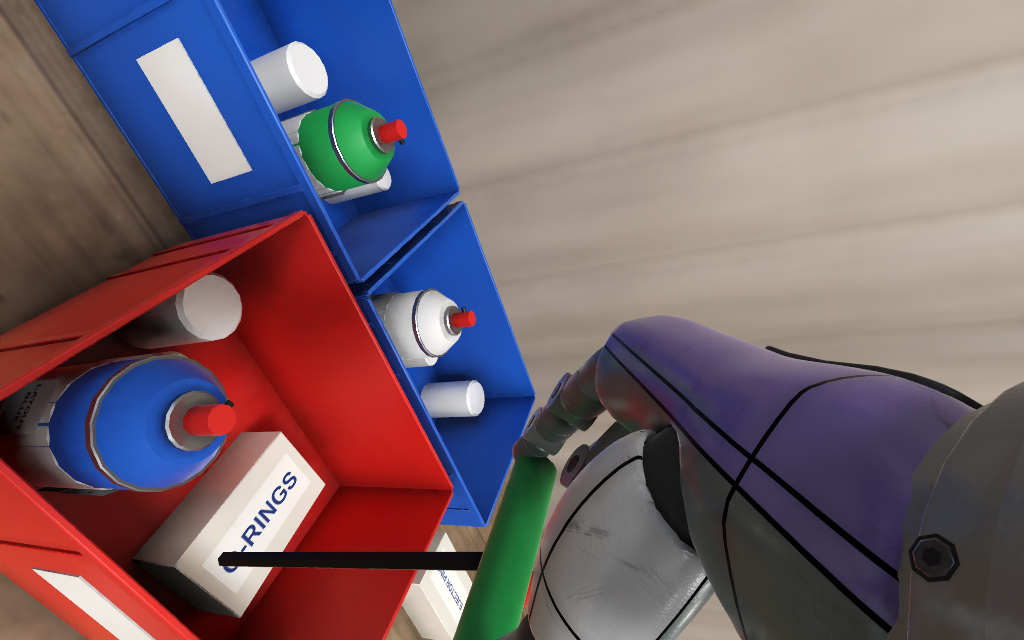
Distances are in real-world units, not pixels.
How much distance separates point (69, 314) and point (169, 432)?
149mm

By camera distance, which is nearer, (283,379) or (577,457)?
(577,457)

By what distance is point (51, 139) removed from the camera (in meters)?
0.348

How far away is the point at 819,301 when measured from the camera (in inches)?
33.12

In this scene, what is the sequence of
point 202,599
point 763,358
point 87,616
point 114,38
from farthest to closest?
point 202,599 → point 114,38 → point 87,616 → point 763,358

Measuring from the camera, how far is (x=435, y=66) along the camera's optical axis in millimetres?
823

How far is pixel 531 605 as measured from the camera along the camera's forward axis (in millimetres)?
97

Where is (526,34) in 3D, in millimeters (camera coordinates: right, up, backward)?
(22, 434, -759)

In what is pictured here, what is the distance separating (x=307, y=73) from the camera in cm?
46.3

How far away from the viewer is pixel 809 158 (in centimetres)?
73.0

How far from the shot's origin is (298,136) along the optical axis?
381 mm

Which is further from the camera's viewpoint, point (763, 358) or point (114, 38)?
point (114, 38)

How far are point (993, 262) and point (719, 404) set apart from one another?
3.111 feet

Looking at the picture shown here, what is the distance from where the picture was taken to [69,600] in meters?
0.290

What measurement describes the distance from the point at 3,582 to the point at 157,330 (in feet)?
0.557

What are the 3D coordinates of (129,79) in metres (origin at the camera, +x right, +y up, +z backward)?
(-0.275, 0.173, -0.360)

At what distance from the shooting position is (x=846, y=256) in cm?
79.0

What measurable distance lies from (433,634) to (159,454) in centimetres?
54.9

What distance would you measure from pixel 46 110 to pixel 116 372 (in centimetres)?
25.3

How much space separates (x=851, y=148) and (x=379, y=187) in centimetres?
65.5

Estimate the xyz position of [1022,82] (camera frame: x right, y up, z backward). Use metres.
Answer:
(0.637, 0.296, -0.623)

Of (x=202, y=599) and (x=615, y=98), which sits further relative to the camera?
(x=615, y=98)

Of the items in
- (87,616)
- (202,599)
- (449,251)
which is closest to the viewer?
(87,616)
